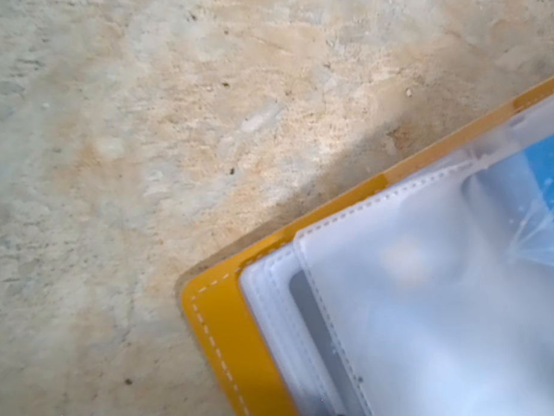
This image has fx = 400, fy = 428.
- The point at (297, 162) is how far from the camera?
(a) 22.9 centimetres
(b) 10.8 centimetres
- b
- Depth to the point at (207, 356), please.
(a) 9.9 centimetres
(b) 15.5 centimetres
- a
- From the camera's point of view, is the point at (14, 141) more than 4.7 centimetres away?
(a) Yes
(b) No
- a
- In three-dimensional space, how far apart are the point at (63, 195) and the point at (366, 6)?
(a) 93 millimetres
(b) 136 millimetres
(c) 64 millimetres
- a
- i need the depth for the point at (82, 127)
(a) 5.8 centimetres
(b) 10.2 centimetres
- b
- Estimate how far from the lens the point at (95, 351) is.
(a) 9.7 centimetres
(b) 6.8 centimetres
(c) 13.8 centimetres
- a
